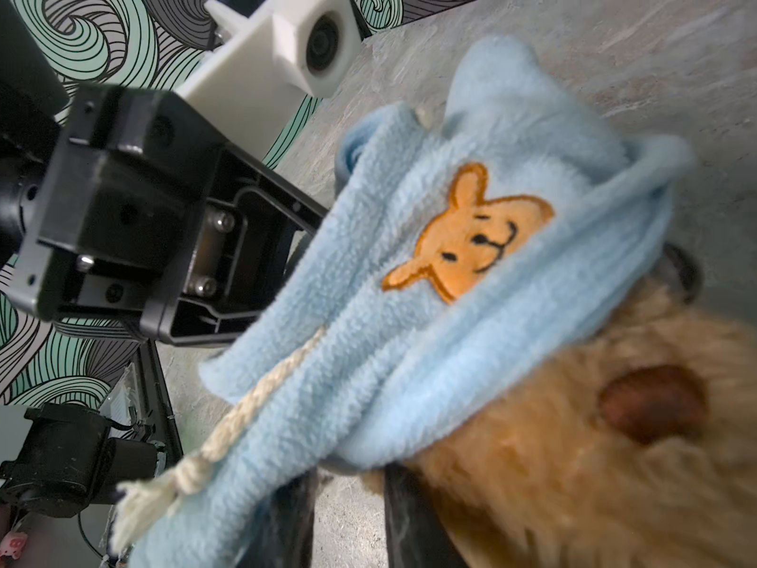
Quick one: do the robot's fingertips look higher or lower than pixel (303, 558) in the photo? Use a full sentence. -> The robot's fingertips are higher in the photo.
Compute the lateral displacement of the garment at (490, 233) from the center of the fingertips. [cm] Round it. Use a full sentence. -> In the left-right direction, the garment at (490, 233) is displaced from the claw by 3 cm right.
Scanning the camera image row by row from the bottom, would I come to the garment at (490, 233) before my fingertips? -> No.
